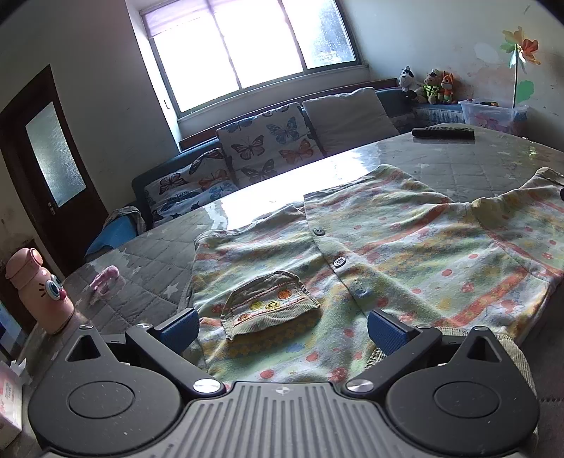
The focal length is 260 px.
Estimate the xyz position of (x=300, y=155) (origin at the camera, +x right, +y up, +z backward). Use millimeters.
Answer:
(107, 625, -1700)

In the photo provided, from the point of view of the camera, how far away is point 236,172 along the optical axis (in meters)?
1.706

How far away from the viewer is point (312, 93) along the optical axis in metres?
2.350

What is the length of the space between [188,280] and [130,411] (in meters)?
0.291

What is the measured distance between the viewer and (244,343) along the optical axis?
0.204 metres

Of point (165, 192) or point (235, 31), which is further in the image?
point (235, 31)

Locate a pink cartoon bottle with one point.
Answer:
(38, 285)

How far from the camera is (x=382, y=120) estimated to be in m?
1.704

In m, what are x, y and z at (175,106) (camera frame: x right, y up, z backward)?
(-1.097, 1.432, -2.207)

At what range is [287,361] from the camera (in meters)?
0.183

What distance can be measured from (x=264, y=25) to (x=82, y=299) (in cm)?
293.2

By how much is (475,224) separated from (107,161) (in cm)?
224.3

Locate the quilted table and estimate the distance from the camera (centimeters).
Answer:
[494, 165], 32.8 centimeters

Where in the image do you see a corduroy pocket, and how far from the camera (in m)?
(271,306), 0.236 m

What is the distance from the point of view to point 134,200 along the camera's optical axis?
1773 mm

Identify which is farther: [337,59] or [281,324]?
[337,59]

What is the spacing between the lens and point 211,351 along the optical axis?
0.201 metres

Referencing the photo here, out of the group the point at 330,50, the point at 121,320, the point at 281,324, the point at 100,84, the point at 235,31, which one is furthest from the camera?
the point at 330,50

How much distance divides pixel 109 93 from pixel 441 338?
2.285 m

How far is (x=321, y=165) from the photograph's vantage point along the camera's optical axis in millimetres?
546
